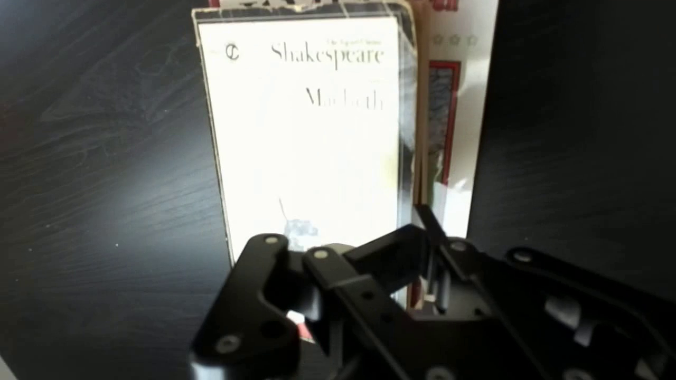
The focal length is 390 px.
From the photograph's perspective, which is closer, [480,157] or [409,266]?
[409,266]

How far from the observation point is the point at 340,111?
176 millimetres

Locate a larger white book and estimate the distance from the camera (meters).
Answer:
(470, 106), 0.195 meters

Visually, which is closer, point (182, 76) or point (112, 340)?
point (182, 76)

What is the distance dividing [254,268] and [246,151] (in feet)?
0.323

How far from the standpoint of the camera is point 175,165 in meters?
0.269

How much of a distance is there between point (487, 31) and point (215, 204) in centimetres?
19.8

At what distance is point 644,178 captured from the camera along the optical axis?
0.186m

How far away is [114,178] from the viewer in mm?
291

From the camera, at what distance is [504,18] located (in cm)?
17.7

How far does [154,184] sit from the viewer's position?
28.1 centimetres

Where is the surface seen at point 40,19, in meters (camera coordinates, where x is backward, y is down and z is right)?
(-0.258, -0.114, -0.199)

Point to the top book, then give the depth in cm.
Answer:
(311, 136), 18.6 cm

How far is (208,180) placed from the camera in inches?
10.41

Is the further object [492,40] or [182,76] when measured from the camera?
[182,76]

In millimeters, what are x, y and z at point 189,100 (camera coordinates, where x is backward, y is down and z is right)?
(-245, -58, -96)

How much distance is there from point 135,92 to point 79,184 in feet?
0.347

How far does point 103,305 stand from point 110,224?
9.6 centimetres

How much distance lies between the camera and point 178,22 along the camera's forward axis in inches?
8.94
